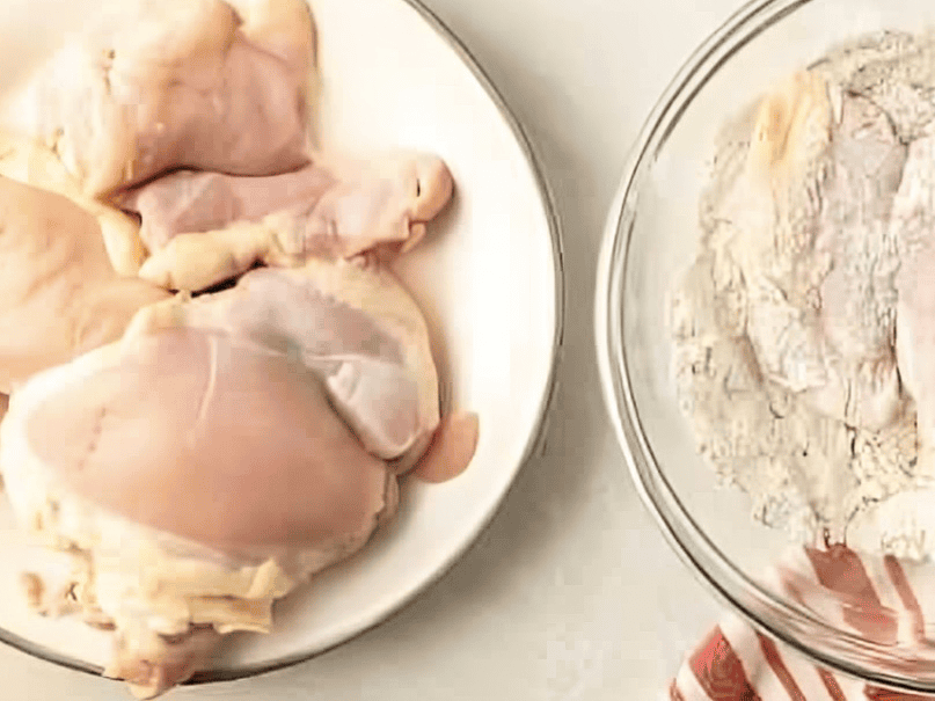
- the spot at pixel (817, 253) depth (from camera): 0.682m
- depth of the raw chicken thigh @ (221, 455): 0.664m
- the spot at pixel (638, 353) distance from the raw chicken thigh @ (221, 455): 0.131m
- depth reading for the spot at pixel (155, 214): 0.697m
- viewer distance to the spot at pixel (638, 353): 0.702m
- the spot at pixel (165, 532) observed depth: 0.662m
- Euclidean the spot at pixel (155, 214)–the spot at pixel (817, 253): 0.201m
